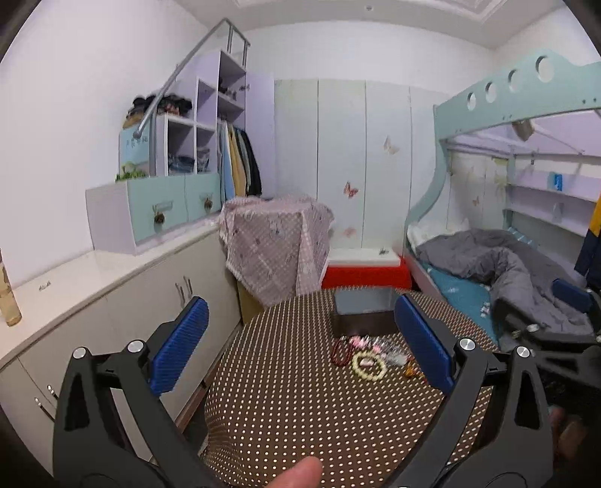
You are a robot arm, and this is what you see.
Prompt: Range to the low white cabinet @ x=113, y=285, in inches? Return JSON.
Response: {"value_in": 20.2}

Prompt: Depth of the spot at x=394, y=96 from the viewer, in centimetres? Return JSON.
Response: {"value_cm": 161.2}

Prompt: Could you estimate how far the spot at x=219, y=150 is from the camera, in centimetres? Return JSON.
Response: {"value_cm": 136.5}

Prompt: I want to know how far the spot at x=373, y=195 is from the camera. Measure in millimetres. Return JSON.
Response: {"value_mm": 1853}

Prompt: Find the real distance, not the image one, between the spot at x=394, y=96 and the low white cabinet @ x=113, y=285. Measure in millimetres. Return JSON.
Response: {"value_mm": 2183}

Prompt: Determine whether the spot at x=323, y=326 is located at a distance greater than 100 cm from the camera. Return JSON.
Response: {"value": false}

